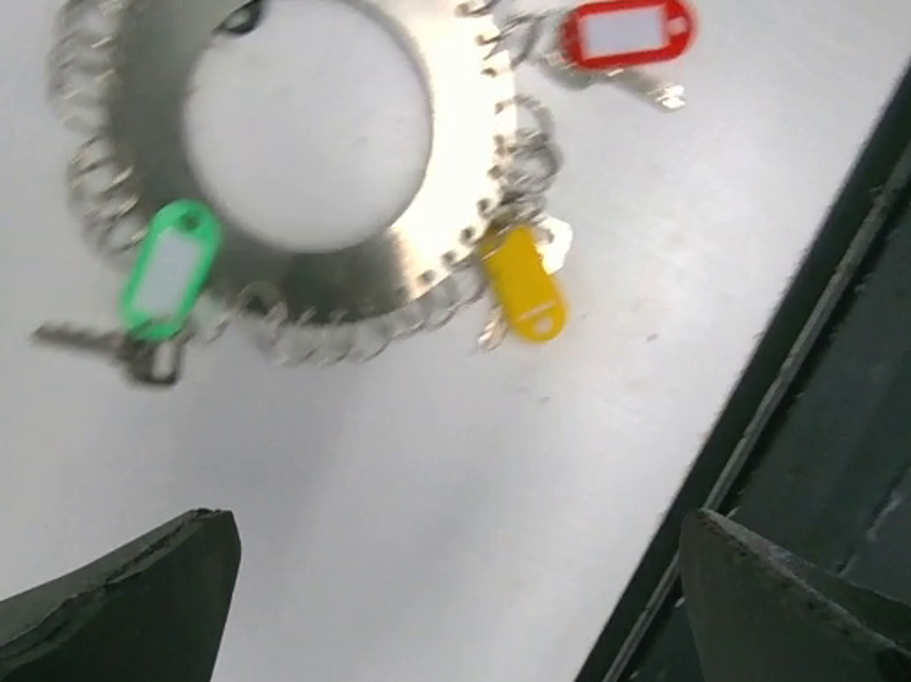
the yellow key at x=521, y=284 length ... 4.3cm
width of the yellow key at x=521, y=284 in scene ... 2.1cm
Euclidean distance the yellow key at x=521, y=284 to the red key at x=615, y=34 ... 9.3cm
